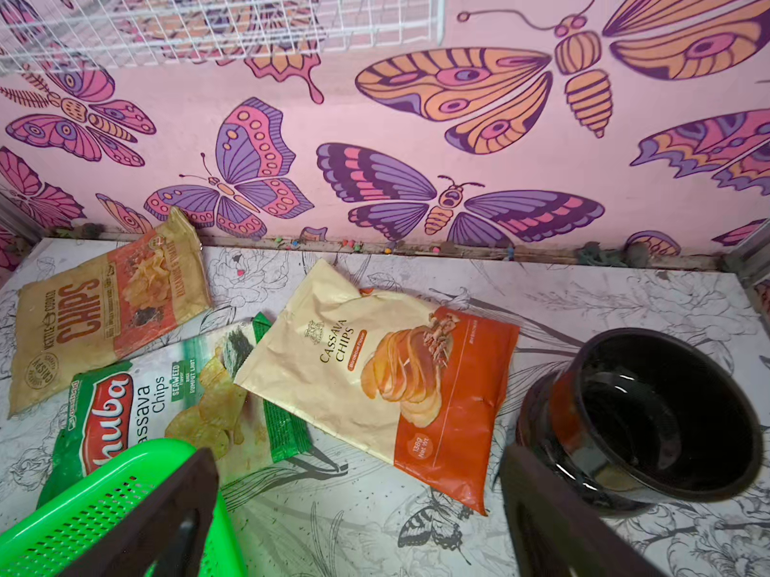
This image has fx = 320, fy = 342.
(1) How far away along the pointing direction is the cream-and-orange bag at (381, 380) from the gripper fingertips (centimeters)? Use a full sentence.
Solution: Ignoring sideways offset, the cream-and-orange bag at (381, 380) is ahead of the fingertips along the approach axis by 23.2 centimeters.
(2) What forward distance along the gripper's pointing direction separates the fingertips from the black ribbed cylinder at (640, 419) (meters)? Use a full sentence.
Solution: The fingertips would come level with the black ribbed cylinder at (640, 419) after a forward move of 0.106 meters.
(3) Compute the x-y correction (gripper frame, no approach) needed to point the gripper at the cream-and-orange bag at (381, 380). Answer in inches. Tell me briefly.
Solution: Move 0.9 inches to the right and 7.0 inches down.
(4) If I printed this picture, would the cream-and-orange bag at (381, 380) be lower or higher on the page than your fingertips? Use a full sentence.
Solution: In the picture, the cream-and-orange bag at (381, 380) appears higher than the fingertips.
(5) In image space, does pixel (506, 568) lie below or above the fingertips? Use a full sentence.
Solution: In the image, pixel (506, 568) is below the fingertips.
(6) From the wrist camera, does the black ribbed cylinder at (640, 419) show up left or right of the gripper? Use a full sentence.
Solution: For alignment with the black ribbed cylinder at (640, 419), the direction of travel is right.
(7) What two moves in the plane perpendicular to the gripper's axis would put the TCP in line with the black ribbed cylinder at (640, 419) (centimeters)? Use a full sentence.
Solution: The gripper should go 20.0 centimeters to the right and 9.8 centimeters down.
